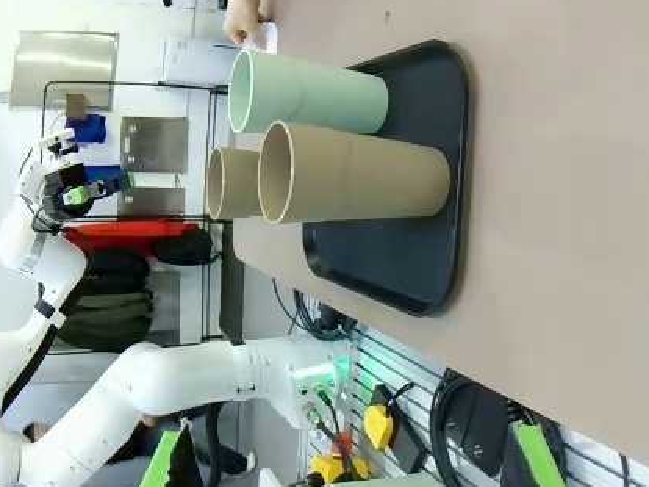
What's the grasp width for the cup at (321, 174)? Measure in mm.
~70 millimeters.
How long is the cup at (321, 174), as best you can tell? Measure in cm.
~17.2 centimeters.
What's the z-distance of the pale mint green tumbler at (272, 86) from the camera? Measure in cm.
~51.8 centimeters.
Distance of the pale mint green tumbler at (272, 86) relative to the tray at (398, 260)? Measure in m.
~0.217 meters.
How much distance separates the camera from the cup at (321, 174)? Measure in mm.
~435 millimeters.
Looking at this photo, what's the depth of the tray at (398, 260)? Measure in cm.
~58.7 centimeters.
